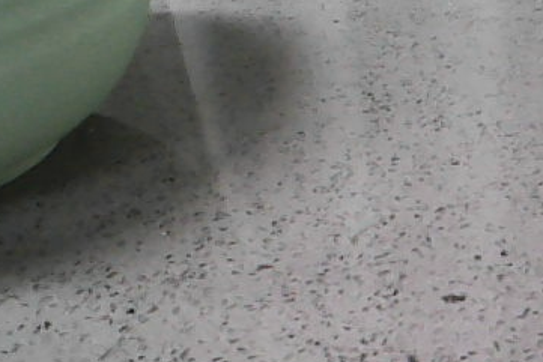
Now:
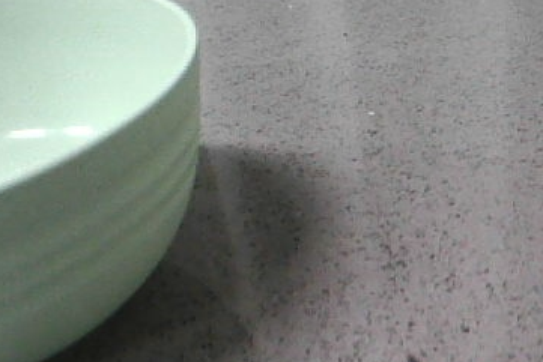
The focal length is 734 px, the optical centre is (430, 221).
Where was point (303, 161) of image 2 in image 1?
[280, 23]
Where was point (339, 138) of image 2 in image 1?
[320, 4]
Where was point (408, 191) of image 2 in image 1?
[394, 48]
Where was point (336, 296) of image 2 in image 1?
[313, 136]
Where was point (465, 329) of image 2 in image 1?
[454, 162]
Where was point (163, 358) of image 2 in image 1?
[118, 190]
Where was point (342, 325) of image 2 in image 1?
[317, 161]
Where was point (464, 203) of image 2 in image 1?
[454, 55]
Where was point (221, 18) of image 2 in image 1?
out of view
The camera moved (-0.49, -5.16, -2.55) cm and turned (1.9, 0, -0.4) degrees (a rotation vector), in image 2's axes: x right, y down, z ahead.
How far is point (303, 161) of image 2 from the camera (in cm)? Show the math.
Same point in image 1: (280, 23)
Lens distortion: small
Corrected for the turn = (280, 23) rotated by (-1.9, 0, 0.4) degrees = (283, 48)
Disparity in y = 48 − 161 = -113 px
Pixels from centre = 48 − 221 = -173 px
Depth = (focal length × move down − pixels from centre × move ahead) ÷ disparity = (734 × (-5.16) − (-173) × (-2.55)) ÷ (-113) = (-3787.44 − 441.15) ÷ (-113) = -4228.59 ÷ (-113) = 37.4 cm
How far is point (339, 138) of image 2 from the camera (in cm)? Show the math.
Same point in image 1: (320, 4)
Lens distortion: small
Corrected for the turn = (320, 4) rotated by (-1.9, 0, 0.4) degrees = (322, 29)
Disparity in y = 29 − 138 = -109 px
Pixels from centre = 29 − 221 = -192 px
Depth = (focal length × move down − pixels from centre × move ahead) ÷ disparity = (734 × (-5.16) − (-192) × (-2.55)) ÷ (-109) = (-3787.44 − 489.6) ÷ (-109) = -4277.04 ÷ (-109) = 39.2 cm
